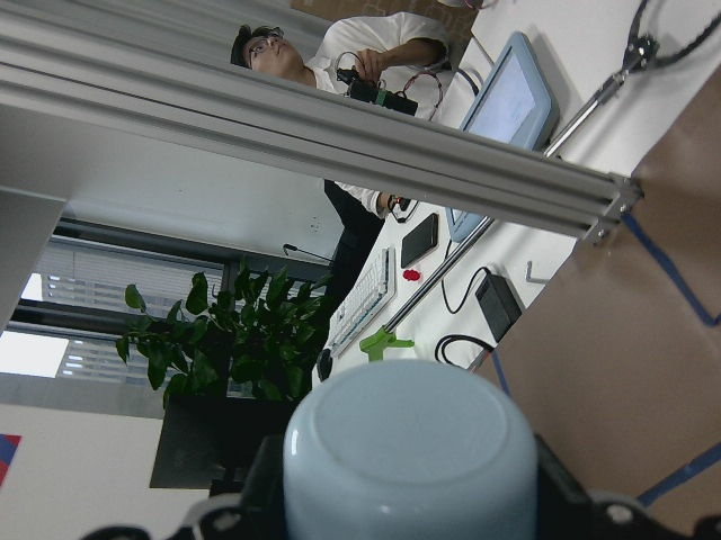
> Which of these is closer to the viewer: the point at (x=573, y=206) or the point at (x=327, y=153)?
The point at (x=327, y=153).
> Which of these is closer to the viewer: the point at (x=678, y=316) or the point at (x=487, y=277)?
The point at (x=678, y=316).
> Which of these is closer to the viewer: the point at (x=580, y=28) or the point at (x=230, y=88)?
The point at (x=230, y=88).
